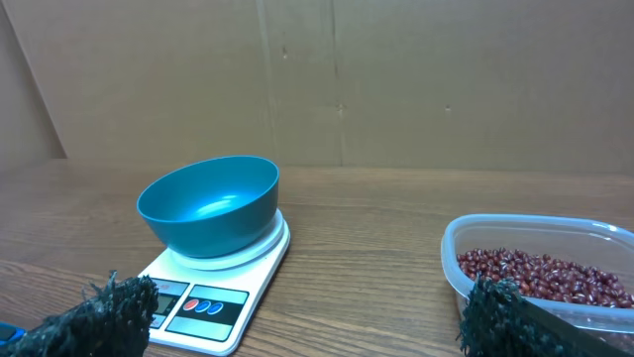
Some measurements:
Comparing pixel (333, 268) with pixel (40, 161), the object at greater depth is pixel (40, 161).
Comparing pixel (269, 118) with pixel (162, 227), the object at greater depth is pixel (269, 118).
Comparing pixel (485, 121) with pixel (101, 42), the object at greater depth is pixel (101, 42).
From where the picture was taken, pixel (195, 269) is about 36.3 cm away.
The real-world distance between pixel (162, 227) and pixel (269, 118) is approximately 38.6 cm.
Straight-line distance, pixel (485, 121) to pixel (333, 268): 37.2 cm.
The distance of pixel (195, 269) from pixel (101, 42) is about 63.2 cm.
